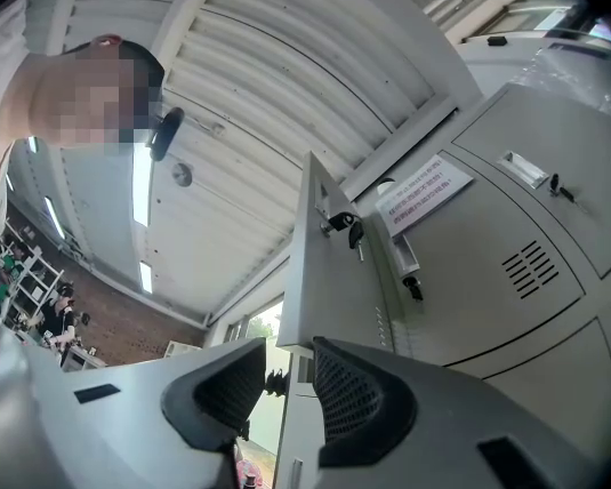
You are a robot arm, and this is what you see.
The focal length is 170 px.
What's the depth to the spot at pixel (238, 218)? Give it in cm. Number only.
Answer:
185.2
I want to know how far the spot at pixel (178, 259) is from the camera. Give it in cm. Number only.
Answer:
240.7
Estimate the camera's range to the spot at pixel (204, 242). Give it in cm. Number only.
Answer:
212.1
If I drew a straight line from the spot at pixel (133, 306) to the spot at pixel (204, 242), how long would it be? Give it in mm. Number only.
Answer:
3225
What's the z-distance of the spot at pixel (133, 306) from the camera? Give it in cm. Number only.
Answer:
281.7
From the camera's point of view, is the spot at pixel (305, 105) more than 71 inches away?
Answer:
no
